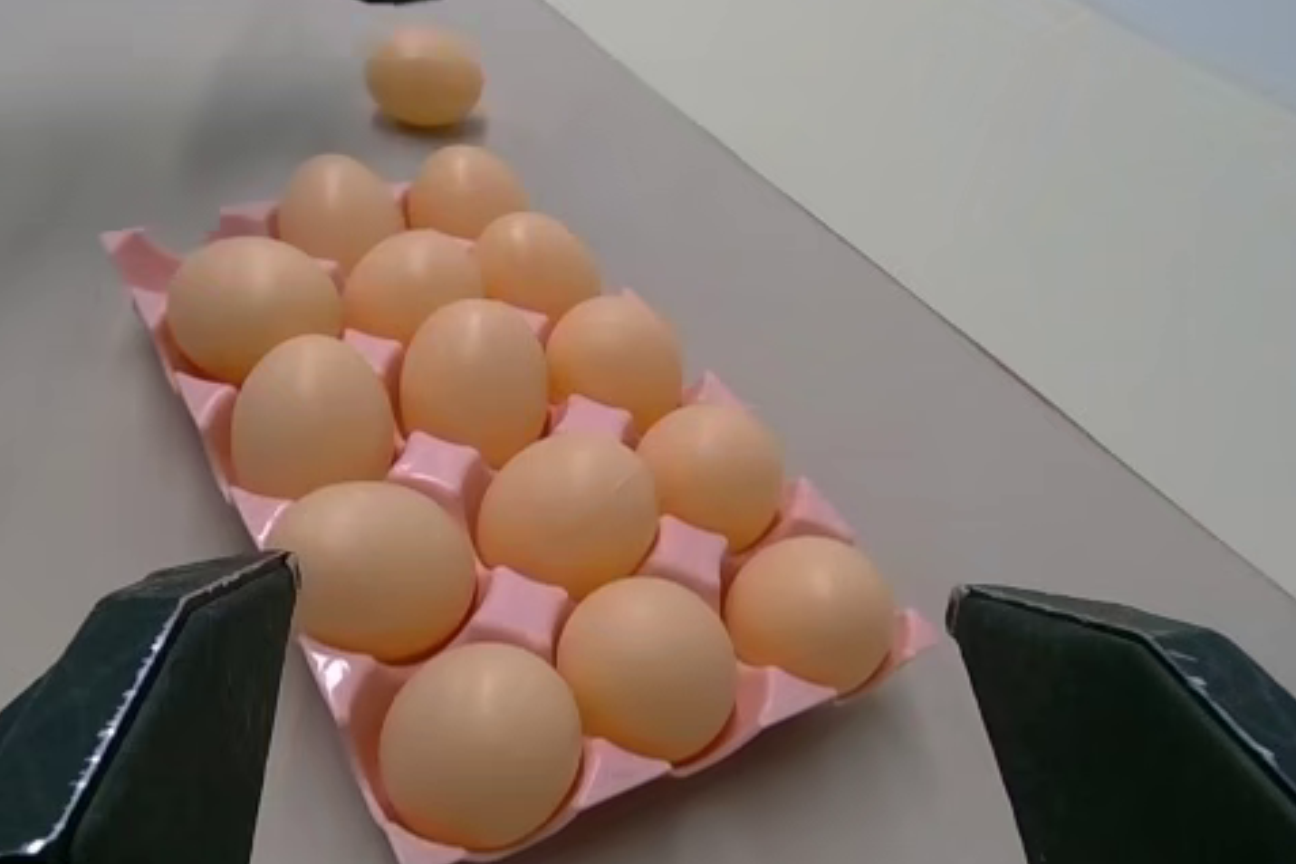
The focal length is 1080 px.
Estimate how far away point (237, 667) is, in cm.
8.3
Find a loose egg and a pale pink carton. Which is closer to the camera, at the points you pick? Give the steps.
Loose egg: pixel (422, 77), depth ≈ 43.2 cm
Pale pink carton: pixel (142, 254), depth ≈ 32.3 cm
Depths: 32.3 < 43.2
Answer: pale pink carton
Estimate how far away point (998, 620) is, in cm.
9.4
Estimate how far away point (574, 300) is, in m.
0.33
